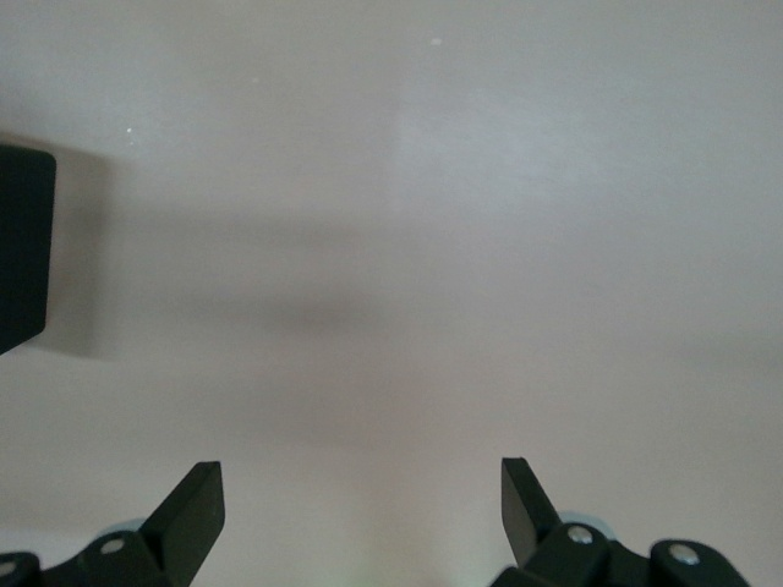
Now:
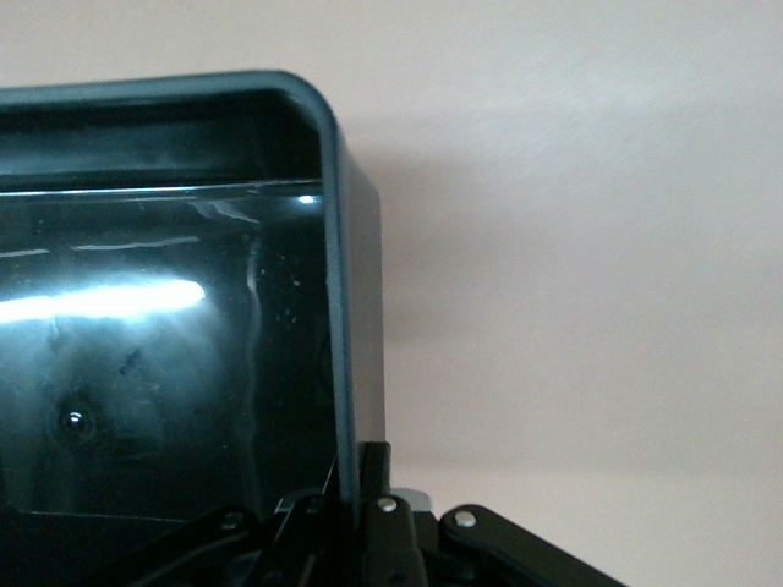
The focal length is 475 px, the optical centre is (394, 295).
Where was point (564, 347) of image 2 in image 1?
[572, 233]
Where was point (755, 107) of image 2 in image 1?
[701, 100]
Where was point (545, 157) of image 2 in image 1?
[581, 107]
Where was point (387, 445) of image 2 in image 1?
on the gripper
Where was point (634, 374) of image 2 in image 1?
[611, 257]
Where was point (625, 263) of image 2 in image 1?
[617, 183]
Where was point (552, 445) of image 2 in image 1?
[552, 301]
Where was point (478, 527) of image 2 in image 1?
on the gripper
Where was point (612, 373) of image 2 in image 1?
[598, 255]
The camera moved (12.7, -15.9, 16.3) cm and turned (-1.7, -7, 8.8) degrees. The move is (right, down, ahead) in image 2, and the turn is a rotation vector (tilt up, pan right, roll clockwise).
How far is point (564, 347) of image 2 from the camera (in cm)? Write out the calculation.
Match in image 1: (572, 233)
Lens distortion: small
Corrected for the turn = (572, 233) rotated by (1.7, 7, -8.8) degrees = (629, 182)
Disparity in y = 182 - 347 = -165 px
Pixels from centre = 182 - 295 = -113 px
Depth = (focal length · move down - pixels from centre · move ahead) / disparity = (475 · (-15.9) - (-113) · 16.3) / (-165) = (-7552.5 - (-1841.9)) / (-165) = -5710.6 / (-165) = 34.6 cm
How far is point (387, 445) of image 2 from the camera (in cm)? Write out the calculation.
Match in image 1: it moves with the camera, so can't triangulate
Depth ≈ 15.8 cm
